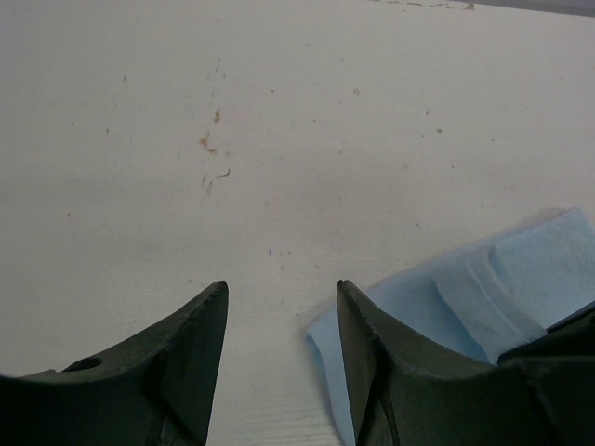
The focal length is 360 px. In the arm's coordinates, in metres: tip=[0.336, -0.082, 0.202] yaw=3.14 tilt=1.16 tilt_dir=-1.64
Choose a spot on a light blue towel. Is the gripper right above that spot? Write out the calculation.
Light blue towel: at (461, 308)
Spot straight below the gripper: (258, 317)
Error right in the image ≈ 0.202 m
Error up in the image ≈ 0.009 m
Image right, in the arm's axes = (cos(yaw), sin(yaw)) = (cos(3.14), sin(3.14)) = (-1.000, 0.002)
Image up, in the arm's axes = (-sin(yaw), cos(yaw)) = (-0.002, -1.000)
Move = error right × image right + error up × image up = 0.202 × (-1.000, 0.002) + 0.009 × (-0.002, -1.000) = (-0.202, -0.009) m
Target = tip + move = (0.336, -0.082) + (-0.202, -0.009) = (0.134, -0.091) m
Distance to move = √((-0.202)² + (-0.009)²) = 0.202 m
Lined up (within 0.02 m)? 0.202 ≥ 0.02, so no
